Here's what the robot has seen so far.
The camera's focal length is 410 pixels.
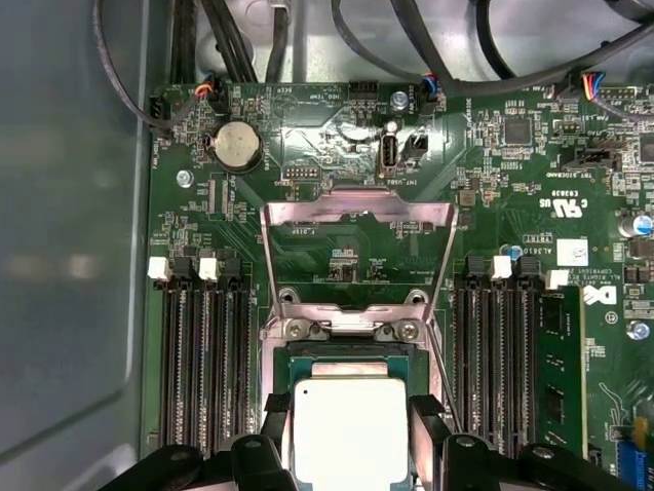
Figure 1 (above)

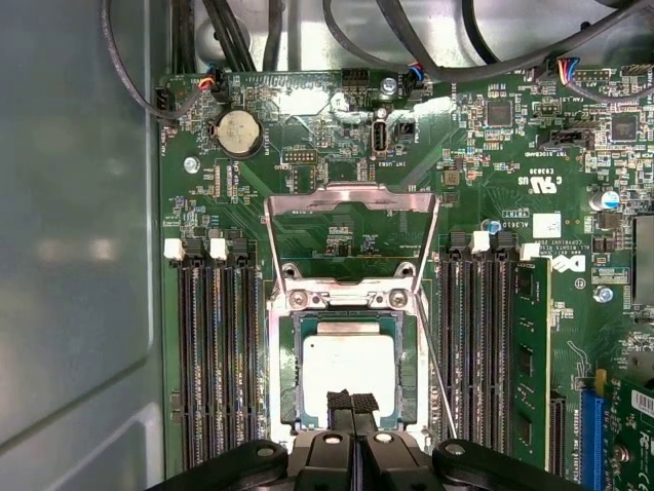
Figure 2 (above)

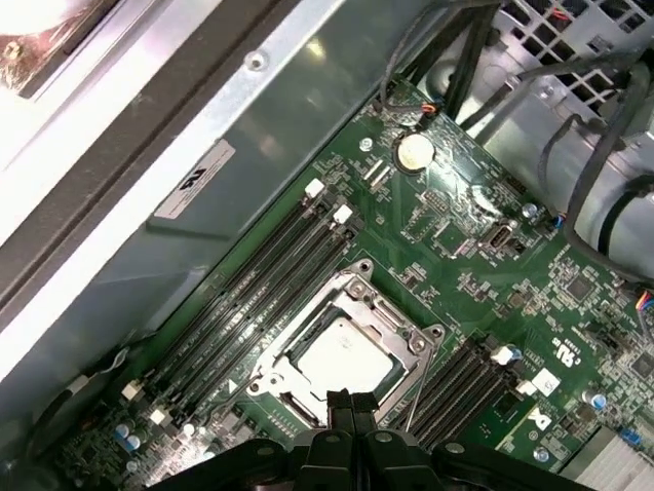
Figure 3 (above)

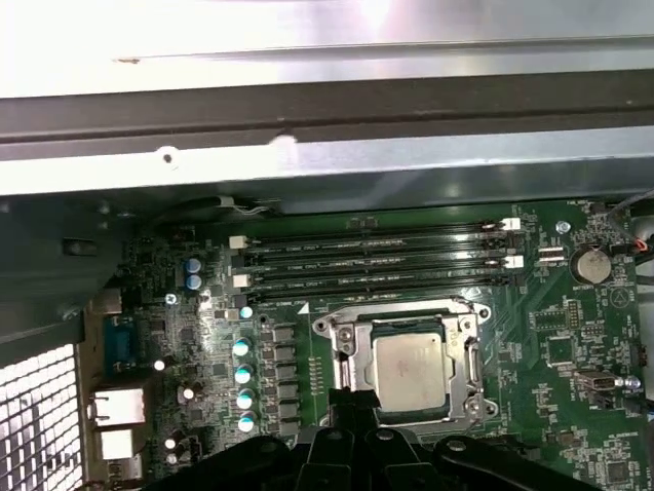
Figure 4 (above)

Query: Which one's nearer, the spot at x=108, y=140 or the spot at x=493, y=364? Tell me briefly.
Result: The closer one is the spot at x=108, y=140.
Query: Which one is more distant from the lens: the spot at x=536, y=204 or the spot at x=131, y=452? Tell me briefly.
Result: The spot at x=536, y=204, I'd say.
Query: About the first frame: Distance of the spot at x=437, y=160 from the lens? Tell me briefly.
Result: 0.178m or so.
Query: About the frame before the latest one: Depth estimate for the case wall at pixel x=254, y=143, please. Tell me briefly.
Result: About 0.141m from the camera.
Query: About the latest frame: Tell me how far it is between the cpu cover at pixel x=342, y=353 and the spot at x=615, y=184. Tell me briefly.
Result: Around 0.168m.
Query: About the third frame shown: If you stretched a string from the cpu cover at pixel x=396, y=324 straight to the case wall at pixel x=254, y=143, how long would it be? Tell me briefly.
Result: About 0.133m apart.
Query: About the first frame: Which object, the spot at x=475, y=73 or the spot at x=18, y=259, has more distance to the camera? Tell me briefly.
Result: It's the spot at x=475, y=73.
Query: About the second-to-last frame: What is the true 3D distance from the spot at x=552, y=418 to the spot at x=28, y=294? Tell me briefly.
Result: Approximately 0.259m.
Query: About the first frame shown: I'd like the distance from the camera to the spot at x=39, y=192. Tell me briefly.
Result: Looks like 0.117m.
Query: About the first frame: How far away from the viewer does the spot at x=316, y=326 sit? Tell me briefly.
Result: I'd estimate 0.164m.
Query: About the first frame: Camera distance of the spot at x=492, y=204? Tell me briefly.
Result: Approximately 0.176m.
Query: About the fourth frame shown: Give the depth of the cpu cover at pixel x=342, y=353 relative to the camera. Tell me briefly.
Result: Maybe 0.226m.
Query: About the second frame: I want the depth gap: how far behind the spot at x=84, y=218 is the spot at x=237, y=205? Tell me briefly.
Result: Just about 0.052m.
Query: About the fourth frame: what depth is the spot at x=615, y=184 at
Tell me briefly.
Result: The spot at x=615, y=184 sits about 0.206m away.
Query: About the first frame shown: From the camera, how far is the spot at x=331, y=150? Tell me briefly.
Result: Close to 0.179m.
